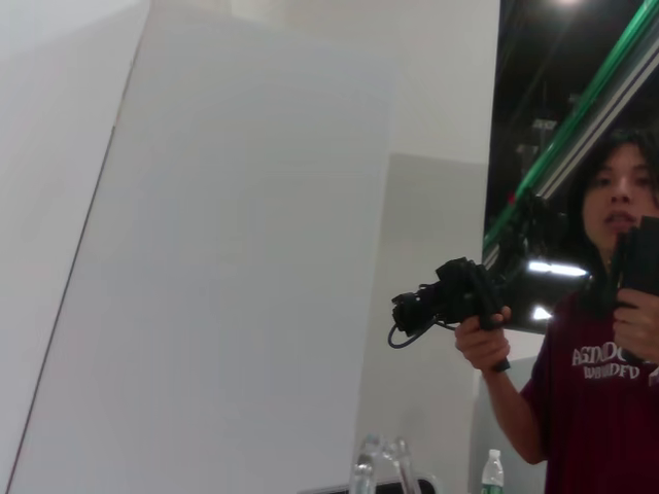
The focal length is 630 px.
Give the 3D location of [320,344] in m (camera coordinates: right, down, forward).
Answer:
(-0.003, 0.126, 0.839)

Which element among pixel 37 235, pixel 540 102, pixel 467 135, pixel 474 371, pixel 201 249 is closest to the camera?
pixel 37 235

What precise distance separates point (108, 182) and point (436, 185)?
1547 mm

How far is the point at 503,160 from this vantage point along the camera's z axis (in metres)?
7.242

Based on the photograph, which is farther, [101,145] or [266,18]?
[266,18]

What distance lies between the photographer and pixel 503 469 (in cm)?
217.0

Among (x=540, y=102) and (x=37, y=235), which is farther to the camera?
(x=540, y=102)

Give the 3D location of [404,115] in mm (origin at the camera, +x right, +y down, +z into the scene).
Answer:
(304, -503, 2349)

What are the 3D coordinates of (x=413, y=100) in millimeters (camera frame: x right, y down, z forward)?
(342, -567, 2376)

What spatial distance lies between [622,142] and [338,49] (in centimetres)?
59.3

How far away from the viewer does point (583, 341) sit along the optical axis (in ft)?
3.989

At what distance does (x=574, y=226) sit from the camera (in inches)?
51.32

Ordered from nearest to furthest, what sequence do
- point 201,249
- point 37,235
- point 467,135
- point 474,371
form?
point 37,235
point 201,249
point 474,371
point 467,135

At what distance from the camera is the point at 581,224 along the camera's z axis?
1279 millimetres

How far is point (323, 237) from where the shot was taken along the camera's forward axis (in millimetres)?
893

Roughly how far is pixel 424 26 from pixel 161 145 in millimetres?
1888

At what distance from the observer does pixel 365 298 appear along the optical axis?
0.870 metres

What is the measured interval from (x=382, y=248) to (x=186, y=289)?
136.9 cm

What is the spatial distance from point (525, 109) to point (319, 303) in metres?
6.074

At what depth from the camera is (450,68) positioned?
2435 mm

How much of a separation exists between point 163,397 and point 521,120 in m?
6.397

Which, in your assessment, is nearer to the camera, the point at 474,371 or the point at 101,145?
the point at 101,145

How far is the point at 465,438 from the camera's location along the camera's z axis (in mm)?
1893
